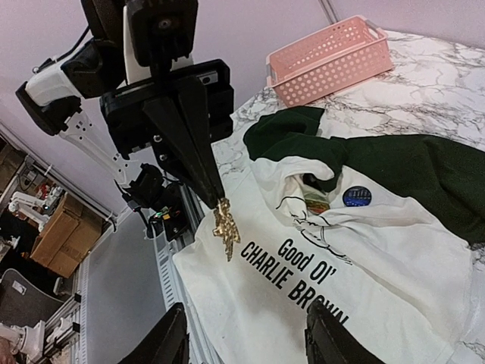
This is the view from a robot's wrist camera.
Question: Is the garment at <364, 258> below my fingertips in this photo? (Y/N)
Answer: N.

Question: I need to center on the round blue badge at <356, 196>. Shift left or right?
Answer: Right.

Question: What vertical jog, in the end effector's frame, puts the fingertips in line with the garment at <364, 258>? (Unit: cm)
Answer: Down 12.1 centimetres.

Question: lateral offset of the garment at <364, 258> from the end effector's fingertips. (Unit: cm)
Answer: Right 15.0 centimetres.

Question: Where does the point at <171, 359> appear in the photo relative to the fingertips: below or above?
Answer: Below.

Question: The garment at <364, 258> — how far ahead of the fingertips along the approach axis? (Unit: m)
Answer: 0.159 metres.

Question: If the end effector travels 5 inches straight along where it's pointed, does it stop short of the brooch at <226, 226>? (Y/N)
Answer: N.

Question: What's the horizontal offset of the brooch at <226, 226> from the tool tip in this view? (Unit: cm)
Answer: Left 1.1 centimetres.

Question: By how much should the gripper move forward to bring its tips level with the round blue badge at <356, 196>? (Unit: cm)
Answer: 24.6 centimetres.

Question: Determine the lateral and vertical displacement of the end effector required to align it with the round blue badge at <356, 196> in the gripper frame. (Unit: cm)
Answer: Right 16.5 centimetres / down 8.1 centimetres.

